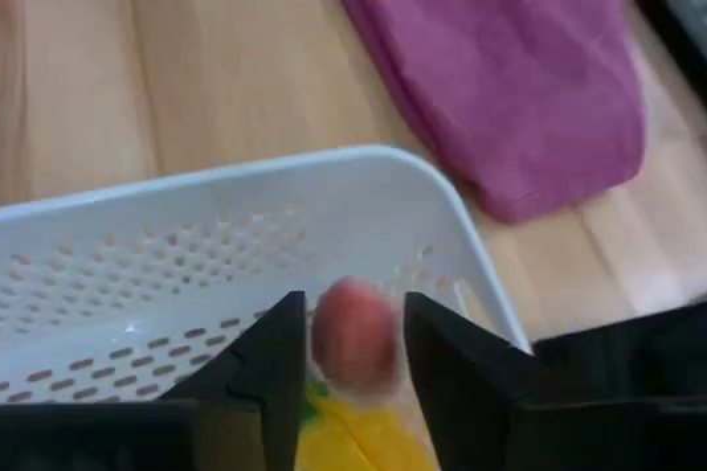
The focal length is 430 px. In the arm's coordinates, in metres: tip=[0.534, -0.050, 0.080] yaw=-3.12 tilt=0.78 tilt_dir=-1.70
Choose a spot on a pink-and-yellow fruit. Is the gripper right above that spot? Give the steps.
Pink-and-yellow fruit: pixel (352, 343)
Going straight down, the gripper lands at: (366, 310)
Offset right in the image ~ -0.004 m
Offset up in the image ~ -0.009 m
Image right, in the arm's axes = (cos(yaw), sin(yaw)) = (cos(-3.12), sin(-3.12)) = (-1.000, -0.022)
Image up, in the arm's axes = (-sin(yaw), cos(yaw)) = (0.022, -1.000)
Move = offset right * image right + offset up * image up = -0.004 * (-1.000, -0.022) + (-0.009) * (0.022, -1.000) = (0.004, 0.009) m
Target = tip + move = (0.534, -0.050) + (0.004, 0.009) = (0.538, -0.041) m
Length of the move = sqrt(0.004**2 + 0.009**2) = 0.010 m
Lined up (within 0.02 m)? 0.010 < 0.02, so yes
